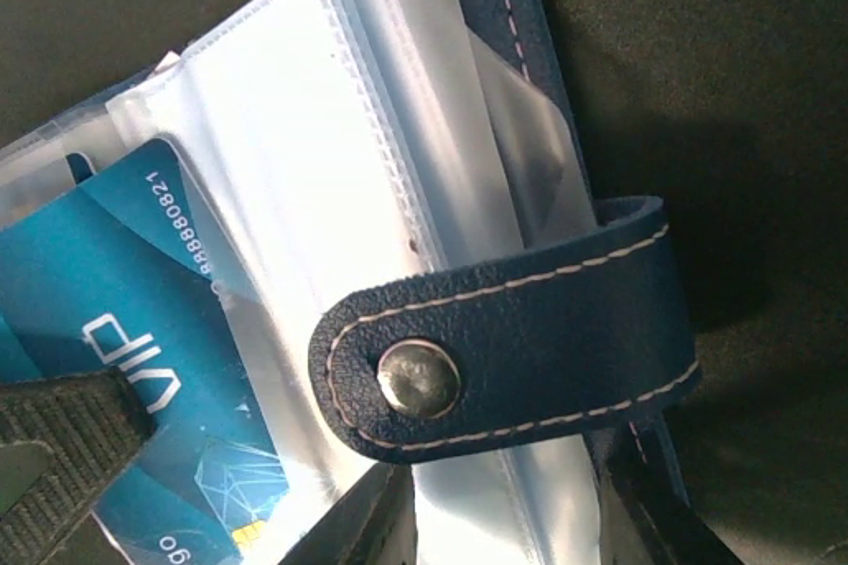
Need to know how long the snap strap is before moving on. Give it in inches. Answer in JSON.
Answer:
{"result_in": 1.7}
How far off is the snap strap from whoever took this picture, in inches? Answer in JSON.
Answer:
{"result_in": 2.7}
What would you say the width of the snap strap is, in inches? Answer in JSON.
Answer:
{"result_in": 0.8}
